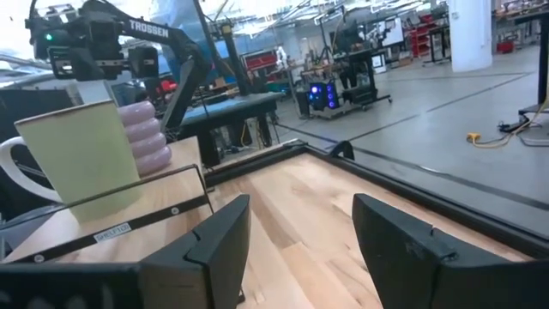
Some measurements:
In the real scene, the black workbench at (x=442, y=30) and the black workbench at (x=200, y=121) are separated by 251.3in, point to point.
